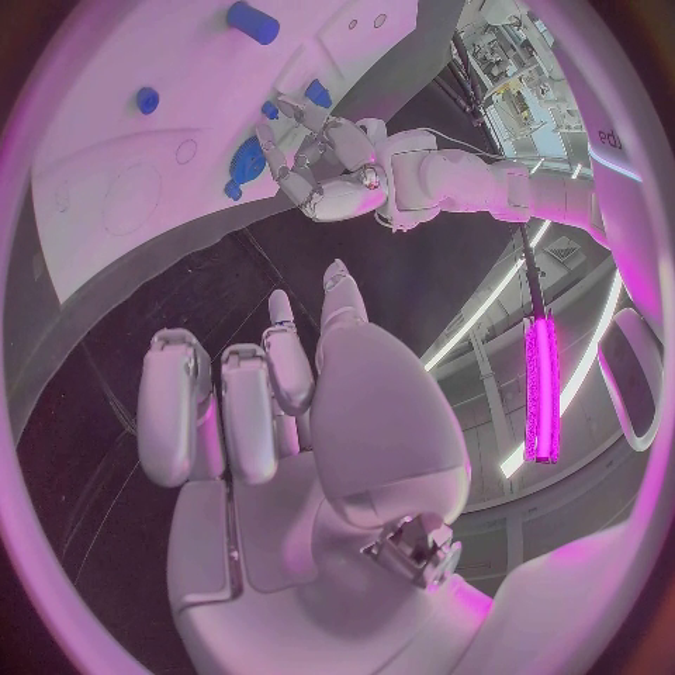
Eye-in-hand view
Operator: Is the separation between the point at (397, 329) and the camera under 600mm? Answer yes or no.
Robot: no
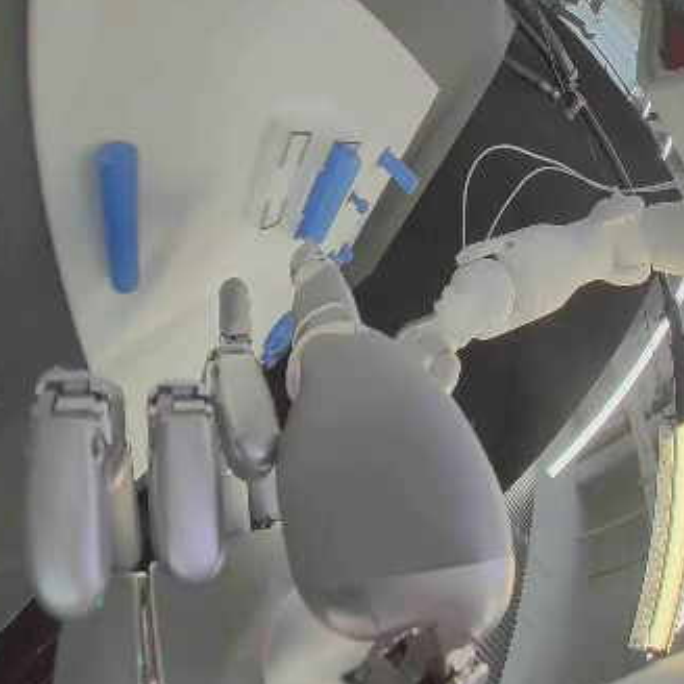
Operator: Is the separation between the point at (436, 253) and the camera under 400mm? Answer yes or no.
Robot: no
